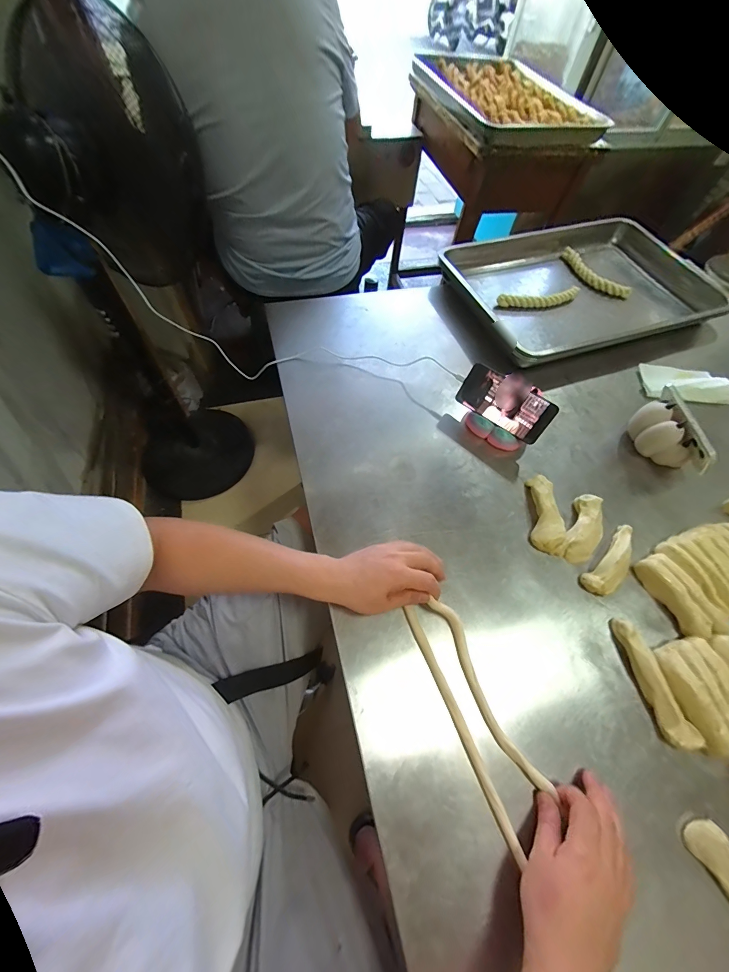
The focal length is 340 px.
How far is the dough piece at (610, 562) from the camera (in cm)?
53.0
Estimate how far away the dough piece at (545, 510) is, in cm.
56.1
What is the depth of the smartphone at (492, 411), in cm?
61.8
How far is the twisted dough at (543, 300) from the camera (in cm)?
84.5
